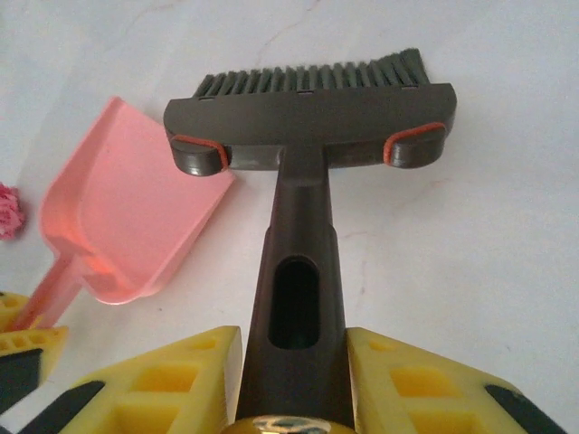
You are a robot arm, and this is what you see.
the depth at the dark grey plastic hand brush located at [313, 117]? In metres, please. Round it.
About 0.17 m

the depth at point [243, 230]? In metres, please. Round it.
About 0.25 m

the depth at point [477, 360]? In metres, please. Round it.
About 0.18 m

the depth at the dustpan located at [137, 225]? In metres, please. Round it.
About 0.30 m

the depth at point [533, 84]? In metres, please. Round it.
About 0.20 m

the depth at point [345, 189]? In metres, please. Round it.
About 0.23 m

